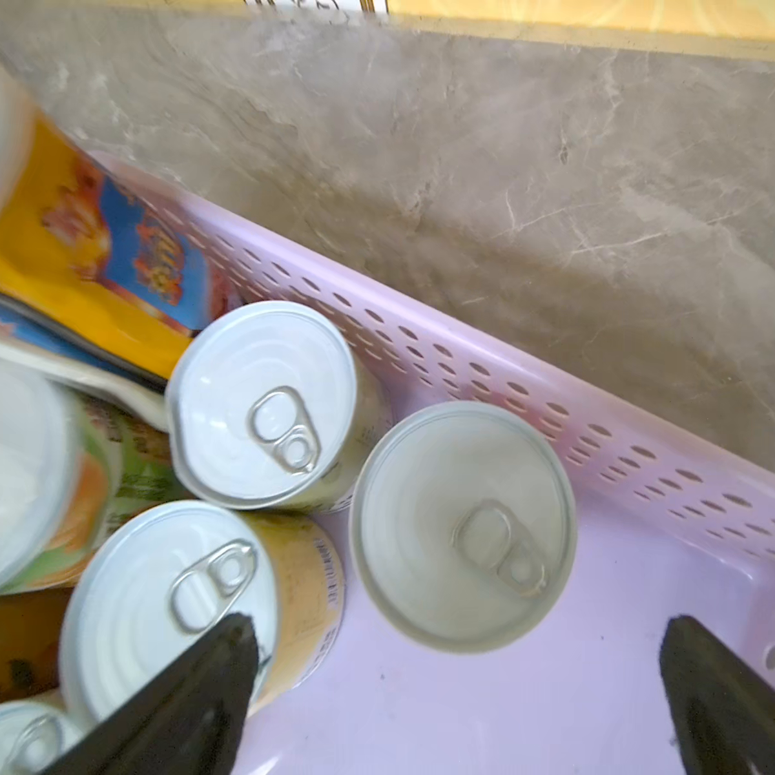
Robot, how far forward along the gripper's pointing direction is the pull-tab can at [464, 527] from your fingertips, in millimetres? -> 49 mm.
